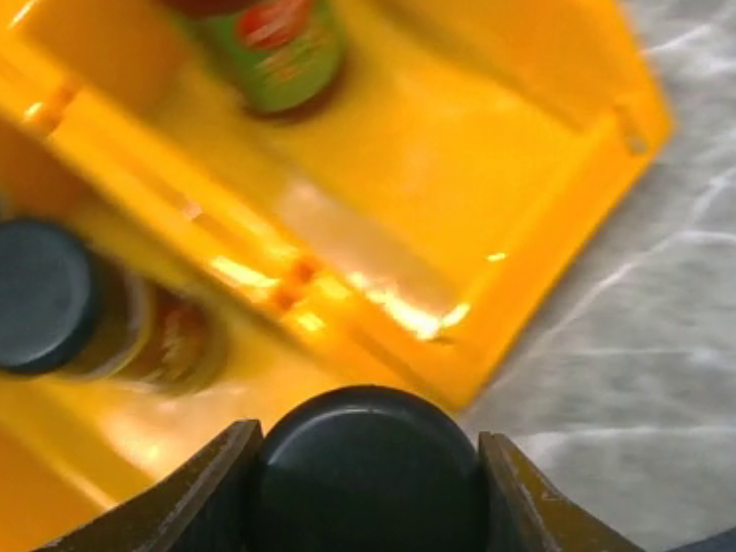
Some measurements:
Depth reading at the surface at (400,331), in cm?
22.2 cm
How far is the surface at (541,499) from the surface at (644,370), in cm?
18.5 cm
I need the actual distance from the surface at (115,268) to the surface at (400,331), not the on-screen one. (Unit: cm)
7.9 cm
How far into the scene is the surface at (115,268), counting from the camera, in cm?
20.7 cm
